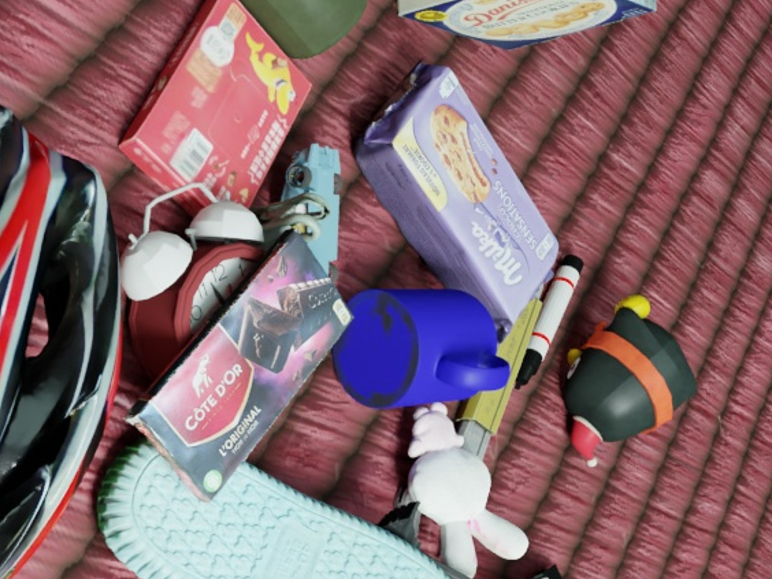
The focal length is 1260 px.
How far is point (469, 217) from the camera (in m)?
0.903
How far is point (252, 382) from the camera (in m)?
0.710
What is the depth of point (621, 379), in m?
1.002
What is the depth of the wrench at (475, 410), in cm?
95.9
